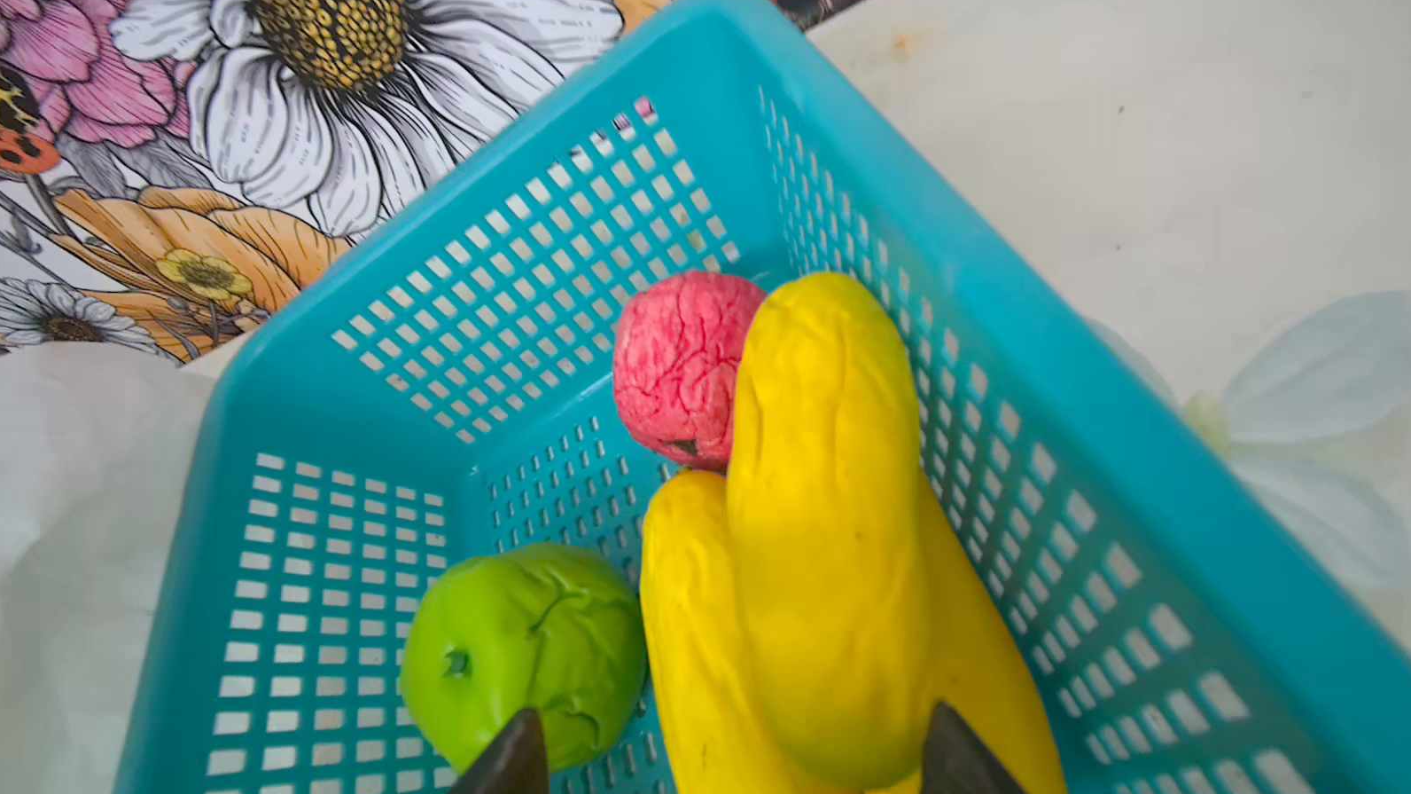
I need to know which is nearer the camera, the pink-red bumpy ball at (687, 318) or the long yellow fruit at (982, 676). The long yellow fruit is closer.
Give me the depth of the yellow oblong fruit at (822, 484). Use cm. I'd say 11.9 centimeters.
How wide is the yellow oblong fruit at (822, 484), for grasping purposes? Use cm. 3.8 centimeters
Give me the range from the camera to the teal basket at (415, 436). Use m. Approximately 0.292 meters.
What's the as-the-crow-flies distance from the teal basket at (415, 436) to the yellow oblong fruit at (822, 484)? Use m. Just about 0.246 meters.
